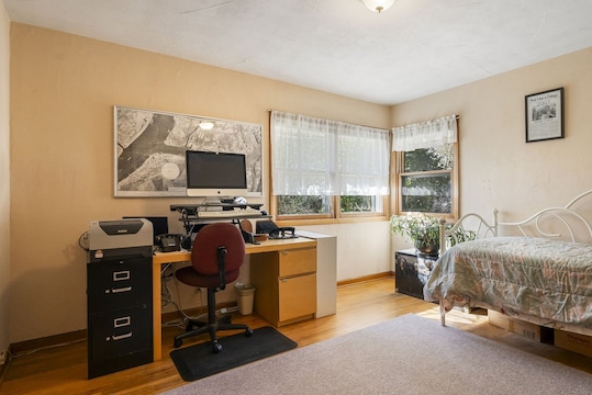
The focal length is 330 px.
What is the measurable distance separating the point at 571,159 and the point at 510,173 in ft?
1.79

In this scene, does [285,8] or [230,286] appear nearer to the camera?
[285,8]

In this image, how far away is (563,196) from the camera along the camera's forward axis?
2.93m

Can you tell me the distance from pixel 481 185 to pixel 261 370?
301cm

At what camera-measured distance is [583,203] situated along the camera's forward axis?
280 centimetres

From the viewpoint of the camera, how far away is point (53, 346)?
8.68 ft

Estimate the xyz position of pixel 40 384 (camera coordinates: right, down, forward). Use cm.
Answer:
(-158, 116, 212)

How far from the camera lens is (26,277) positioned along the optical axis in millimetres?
2584

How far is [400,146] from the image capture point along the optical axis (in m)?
4.44

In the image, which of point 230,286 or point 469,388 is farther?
point 230,286

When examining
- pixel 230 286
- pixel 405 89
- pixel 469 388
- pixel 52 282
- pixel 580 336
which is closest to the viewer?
pixel 469 388

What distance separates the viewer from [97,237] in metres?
2.23

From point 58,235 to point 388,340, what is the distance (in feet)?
8.94

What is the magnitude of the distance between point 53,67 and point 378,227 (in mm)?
3832

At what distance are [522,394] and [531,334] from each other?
90 centimetres

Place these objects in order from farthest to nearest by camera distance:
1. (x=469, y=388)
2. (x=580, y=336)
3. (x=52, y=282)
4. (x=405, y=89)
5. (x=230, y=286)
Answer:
1. (x=405, y=89)
2. (x=230, y=286)
3. (x=52, y=282)
4. (x=580, y=336)
5. (x=469, y=388)

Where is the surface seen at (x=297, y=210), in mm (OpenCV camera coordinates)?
(22, 152, 3939)

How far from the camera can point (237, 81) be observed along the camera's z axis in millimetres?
3474

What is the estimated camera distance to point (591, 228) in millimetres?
2739

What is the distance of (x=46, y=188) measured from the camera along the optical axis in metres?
2.66

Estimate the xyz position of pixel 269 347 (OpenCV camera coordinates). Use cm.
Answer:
(-19, 114, 250)

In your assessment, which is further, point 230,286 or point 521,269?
point 230,286

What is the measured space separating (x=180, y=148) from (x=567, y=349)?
3.55 metres
